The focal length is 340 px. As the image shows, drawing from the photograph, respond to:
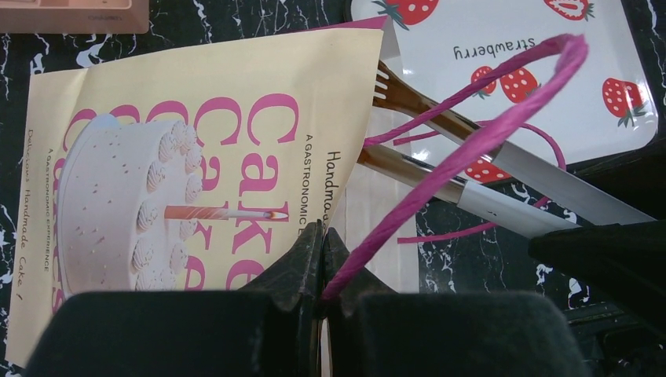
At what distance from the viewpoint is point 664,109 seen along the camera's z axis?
0.43m

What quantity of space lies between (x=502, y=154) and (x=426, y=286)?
0.21 metres

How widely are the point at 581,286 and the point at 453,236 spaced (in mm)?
166

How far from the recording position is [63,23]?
0.34 meters

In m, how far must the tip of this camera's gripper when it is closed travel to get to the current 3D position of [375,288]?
0.07

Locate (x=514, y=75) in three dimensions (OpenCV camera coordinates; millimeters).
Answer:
(227, -142, 408)

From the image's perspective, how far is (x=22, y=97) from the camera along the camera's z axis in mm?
346

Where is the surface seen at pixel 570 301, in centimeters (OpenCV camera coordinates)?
(27.9, 12.6, 38.4)

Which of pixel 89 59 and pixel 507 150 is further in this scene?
pixel 89 59

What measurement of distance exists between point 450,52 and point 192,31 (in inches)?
11.71

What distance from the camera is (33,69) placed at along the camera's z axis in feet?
1.15

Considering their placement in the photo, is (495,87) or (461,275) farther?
(495,87)

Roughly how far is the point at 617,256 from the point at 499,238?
257mm

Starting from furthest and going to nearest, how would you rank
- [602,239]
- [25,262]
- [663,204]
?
[25,262] → [663,204] → [602,239]

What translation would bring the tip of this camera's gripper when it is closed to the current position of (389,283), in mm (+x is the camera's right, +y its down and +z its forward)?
(69, 78, 212)

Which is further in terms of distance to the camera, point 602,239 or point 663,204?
point 663,204

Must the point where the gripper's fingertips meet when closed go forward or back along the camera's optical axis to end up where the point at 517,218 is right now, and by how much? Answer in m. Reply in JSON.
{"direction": "forward", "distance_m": 0.023}

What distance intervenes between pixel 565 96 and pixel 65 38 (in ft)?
1.89

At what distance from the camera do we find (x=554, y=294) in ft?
1.26

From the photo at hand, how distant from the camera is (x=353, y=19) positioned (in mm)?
393

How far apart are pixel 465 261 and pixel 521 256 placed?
0.226 feet

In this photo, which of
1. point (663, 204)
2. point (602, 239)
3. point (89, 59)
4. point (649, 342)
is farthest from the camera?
point (649, 342)

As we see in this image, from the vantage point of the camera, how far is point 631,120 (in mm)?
418

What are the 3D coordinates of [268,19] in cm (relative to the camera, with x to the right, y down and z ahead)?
(-6.6, -19.7, 38.5)

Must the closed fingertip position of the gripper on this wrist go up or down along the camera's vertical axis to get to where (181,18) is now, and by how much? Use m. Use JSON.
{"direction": "up", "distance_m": 0.212}

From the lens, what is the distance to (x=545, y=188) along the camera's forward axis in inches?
7.64

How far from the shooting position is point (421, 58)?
39.7cm
